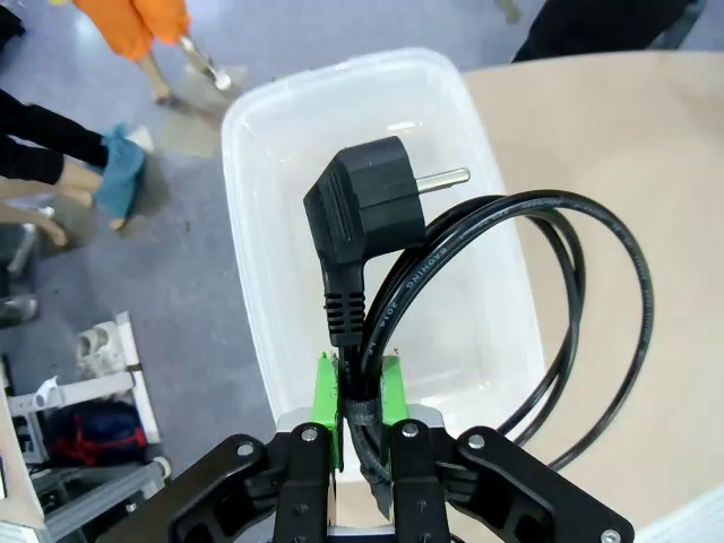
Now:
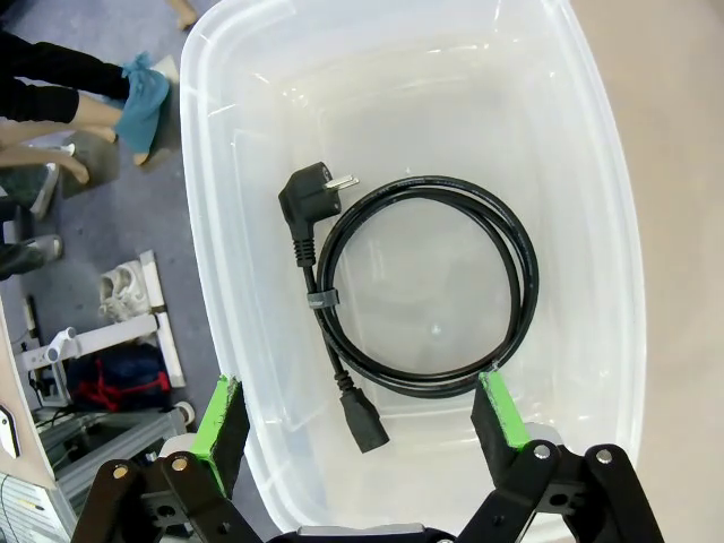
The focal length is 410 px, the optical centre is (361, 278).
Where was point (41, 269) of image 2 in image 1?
[16, 328]
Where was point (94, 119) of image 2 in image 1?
[76, 183]
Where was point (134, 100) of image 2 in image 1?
[112, 167]
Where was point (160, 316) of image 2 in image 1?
[135, 374]
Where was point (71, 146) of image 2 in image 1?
[49, 209]
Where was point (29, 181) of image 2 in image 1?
[8, 240]
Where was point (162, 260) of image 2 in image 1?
[137, 321]
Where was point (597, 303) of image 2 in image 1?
[501, 284]
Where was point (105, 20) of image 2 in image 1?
[83, 88]
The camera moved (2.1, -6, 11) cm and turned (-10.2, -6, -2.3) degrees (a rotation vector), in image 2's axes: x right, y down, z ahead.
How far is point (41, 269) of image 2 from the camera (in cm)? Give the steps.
In image 1: (16, 328)
Lens distortion: too large to triangulate
Depth ≈ 154.1 cm
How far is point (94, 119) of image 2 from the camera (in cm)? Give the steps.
In image 1: (76, 183)
Lens distortion: too large to triangulate
Depth ≈ 106.2 cm
